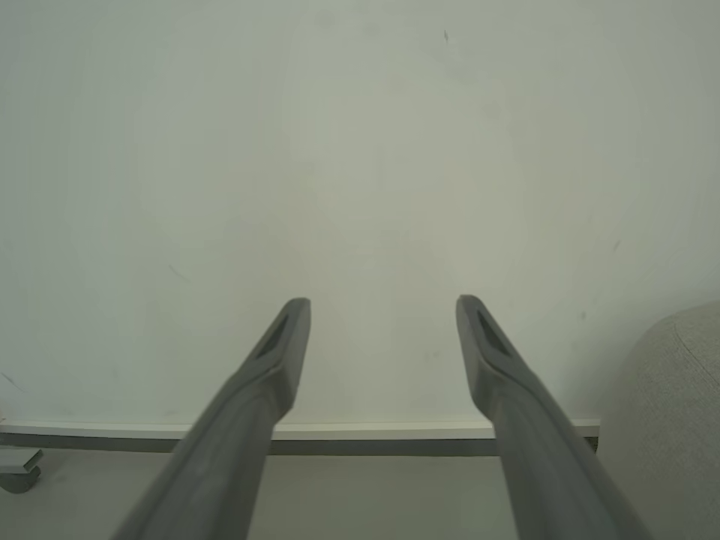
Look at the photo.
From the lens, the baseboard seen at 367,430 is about 0.556 metres away.
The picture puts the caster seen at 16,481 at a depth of 0.651 metres.
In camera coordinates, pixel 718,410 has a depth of 0.209 metres.
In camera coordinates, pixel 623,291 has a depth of 0.395 metres.
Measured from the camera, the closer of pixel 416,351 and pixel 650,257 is pixel 650,257.
